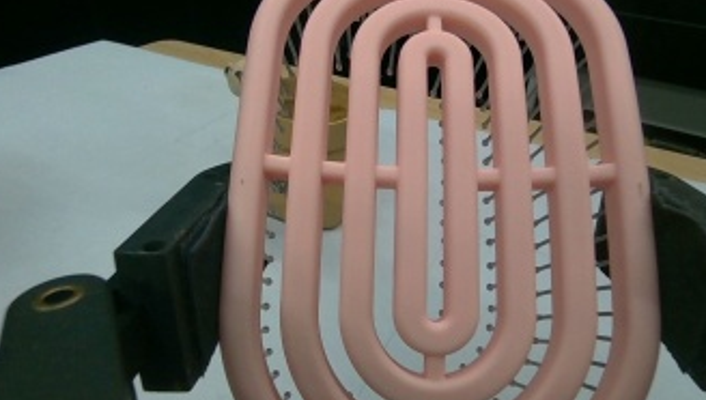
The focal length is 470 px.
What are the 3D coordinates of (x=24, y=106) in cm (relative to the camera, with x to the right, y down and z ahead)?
(-29.6, -8.5, 44.2)

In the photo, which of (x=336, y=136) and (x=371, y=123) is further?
(x=336, y=136)

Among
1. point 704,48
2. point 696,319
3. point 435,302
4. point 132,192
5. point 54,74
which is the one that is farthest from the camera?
point 704,48

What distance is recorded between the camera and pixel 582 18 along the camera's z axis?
80 millimetres

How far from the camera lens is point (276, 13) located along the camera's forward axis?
9.0cm

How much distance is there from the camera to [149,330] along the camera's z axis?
0.218 feet

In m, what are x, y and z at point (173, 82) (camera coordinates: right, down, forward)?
(-0.188, -0.124, 0.502)

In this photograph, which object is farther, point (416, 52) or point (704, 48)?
point (704, 48)

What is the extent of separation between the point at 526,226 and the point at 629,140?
0.074 feet

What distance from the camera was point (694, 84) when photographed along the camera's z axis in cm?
135.1

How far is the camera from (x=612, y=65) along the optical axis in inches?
2.96

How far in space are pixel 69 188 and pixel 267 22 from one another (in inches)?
12.14

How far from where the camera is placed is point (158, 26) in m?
1.433

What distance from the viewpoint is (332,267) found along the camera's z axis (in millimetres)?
276

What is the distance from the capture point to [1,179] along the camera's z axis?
0.346 m

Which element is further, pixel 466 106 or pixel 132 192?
pixel 132 192

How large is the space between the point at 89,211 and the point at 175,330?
28.9 centimetres

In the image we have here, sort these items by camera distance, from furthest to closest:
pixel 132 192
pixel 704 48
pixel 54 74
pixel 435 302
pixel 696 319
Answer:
pixel 704 48 → pixel 54 74 → pixel 132 192 → pixel 435 302 → pixel 696 319

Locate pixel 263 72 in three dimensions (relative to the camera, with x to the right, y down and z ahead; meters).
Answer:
(-0.016, -0.023, 0.086)

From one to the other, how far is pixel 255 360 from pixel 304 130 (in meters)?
0.041

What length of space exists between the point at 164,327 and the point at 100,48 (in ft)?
2.020

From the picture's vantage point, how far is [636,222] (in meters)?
0.071

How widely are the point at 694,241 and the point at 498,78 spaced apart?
3.9cm
